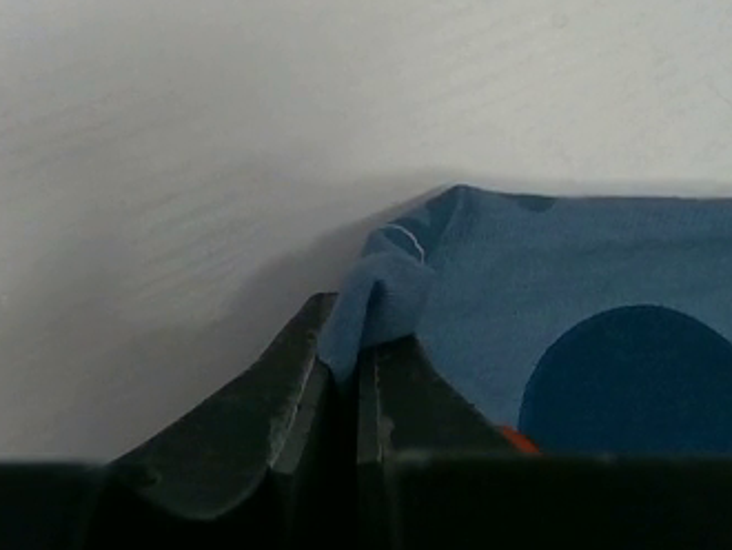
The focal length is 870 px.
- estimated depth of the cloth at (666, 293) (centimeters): 18.0
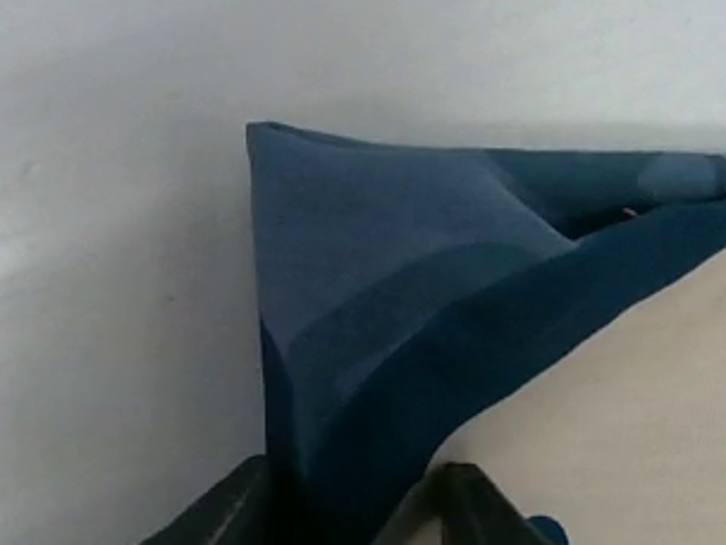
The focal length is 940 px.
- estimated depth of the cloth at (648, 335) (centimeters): 16.1
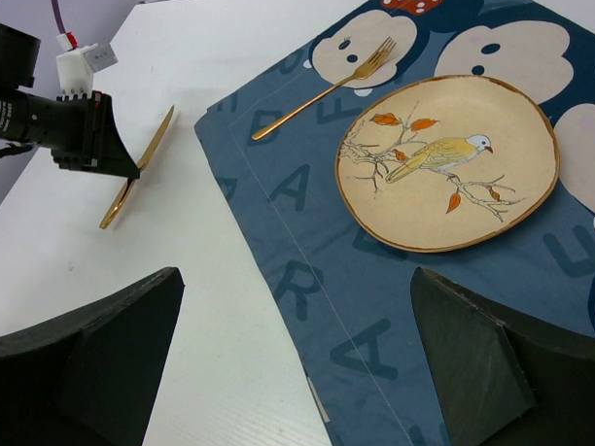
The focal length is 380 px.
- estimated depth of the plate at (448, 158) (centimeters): 37.7
